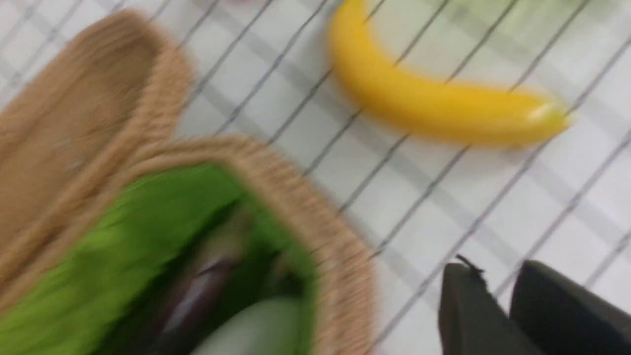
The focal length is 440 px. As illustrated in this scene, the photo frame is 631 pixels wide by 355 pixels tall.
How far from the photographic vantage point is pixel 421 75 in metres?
0.30

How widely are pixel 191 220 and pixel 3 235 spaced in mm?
164

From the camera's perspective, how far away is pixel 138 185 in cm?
22.5

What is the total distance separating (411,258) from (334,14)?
0.19 meters

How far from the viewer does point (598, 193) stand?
284mm

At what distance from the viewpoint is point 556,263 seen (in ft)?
0.93

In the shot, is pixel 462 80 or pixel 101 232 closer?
pixel 101 232

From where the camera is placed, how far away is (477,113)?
278 millimetres

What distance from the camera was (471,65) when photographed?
0.32 metres

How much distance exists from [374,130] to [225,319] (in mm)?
166

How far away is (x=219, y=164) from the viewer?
0.737 feet

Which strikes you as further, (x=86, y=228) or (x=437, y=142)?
(x=437, y=142)

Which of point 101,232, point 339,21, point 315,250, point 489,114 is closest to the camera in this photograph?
point 315,250

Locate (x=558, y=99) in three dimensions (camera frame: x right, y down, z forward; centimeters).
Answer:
(15.9, -5.6, 29.7)

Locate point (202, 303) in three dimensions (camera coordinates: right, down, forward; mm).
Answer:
(-72, 74, 274)

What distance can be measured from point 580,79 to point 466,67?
7.2 centimetres

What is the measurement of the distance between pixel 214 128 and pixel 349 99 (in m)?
0.11

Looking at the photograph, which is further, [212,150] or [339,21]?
[339,21]

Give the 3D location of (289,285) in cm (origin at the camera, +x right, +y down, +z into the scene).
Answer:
(-1.8, 6.0, 26.2)

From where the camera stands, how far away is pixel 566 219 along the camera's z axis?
0.939 ft

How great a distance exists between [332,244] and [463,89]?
0.494 ft

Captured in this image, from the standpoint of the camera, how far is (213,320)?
27.8 centimetres

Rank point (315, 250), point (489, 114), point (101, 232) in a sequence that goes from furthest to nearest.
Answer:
point (489, 114)
point (101, 232)
point (315, 250)
